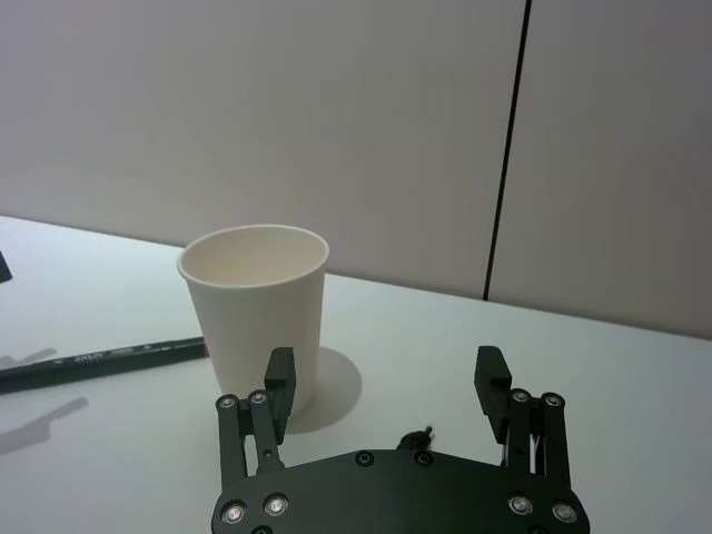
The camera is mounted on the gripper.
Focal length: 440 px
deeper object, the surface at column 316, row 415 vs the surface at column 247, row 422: The surface at column 316, row 415
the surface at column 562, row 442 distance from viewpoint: 5 inches
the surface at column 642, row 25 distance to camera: 12 inches
